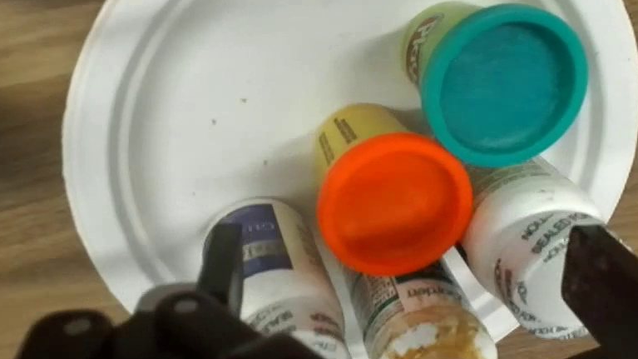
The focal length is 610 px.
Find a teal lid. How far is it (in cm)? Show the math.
Position in the image: (504, 82)
Edge pixels: (490, 167), (497, 5)
Size in the image = √((497 − 490)² + (167 − 5)²) = 162 px
Real size ≈ 5.1 cm
Depth = focal length × real size ÷ size in the image = 610 × 5.1 ÷ 162 = 19.2 cm
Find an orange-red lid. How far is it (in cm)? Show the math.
Position in the image: (396, 203)
Edge pixels: (334, 253), (452, 156)
Size in the image = √((452 − 334)² + (253 − 156)²) = 153 px
Real size ≈ 5.0 cm
Depth = focal length × real size ÷ size in the image = 610 × 5.0 ÷ 153 = 19.9 cm
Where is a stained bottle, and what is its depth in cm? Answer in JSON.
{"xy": [431, 341], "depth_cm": 19.6}
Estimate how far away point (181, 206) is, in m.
0.242
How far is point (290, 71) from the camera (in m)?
0.232
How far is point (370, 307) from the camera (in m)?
0.225
